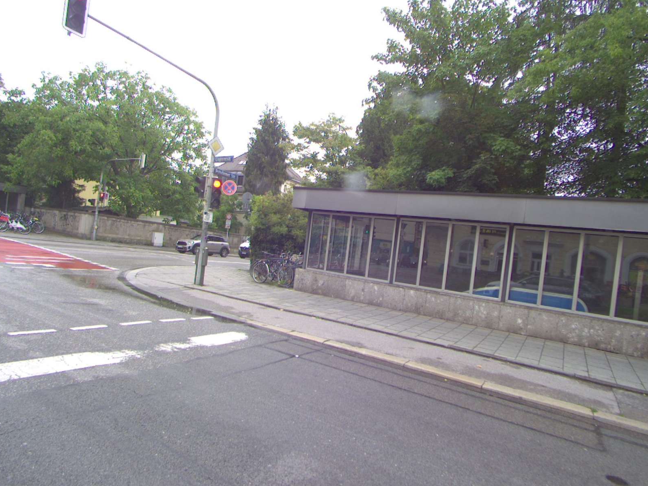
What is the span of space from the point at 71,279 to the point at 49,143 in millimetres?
18253

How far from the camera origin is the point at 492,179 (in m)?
10.8

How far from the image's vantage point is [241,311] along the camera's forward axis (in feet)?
28.2

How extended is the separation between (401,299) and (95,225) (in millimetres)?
25048

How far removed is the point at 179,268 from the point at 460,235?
35.2ft

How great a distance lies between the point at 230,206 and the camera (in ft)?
167

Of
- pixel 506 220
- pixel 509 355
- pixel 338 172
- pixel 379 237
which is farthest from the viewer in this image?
pixel 338 172

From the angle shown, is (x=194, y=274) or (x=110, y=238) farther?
(x=110, y=238)

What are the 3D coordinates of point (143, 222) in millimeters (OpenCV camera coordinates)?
(-14063, -1515, 31369)

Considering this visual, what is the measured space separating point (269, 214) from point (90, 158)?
56.8 ft

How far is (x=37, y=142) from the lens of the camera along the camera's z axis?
26.8m

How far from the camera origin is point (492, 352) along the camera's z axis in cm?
714

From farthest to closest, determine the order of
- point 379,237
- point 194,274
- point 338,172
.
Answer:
point 338,172, point 379,237, point 194,274

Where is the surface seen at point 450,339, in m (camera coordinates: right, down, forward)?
(2.48, 1.82, 7.76)

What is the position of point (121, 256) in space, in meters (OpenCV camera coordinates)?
(-9.31, 0.63, 18.45)

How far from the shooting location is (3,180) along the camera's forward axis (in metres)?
34.4

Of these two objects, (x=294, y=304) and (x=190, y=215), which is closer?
(x=294, y=304)

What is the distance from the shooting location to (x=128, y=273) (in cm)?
1272

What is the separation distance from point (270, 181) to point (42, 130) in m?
25.3

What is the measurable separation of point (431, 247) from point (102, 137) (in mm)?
22699

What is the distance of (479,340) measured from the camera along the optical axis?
7.99 metres

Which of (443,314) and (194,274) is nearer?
(443,314)

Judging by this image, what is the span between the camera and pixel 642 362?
24.8ft
